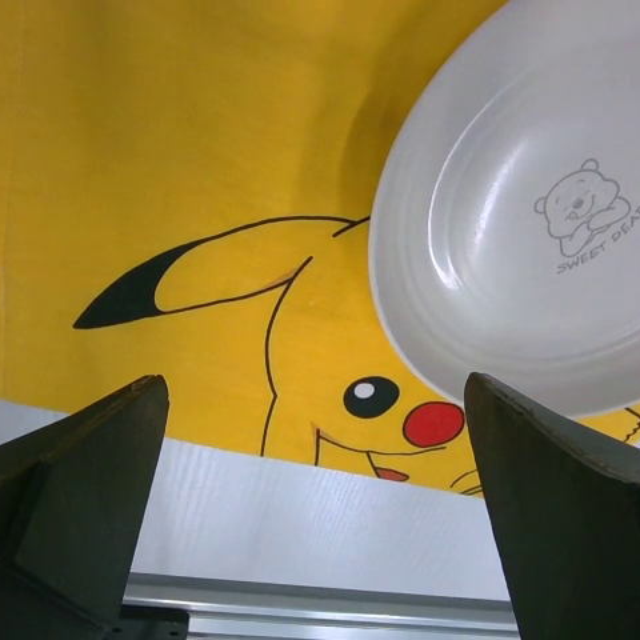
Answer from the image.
Would the white plate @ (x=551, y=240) remain out ahead of the end effector after it moves 0.06 metres forward?
Options: Yes | No
Answer:
Yes
In this picture, the white plate is left of the gripper or right?
Options: left | right
Answer:
right
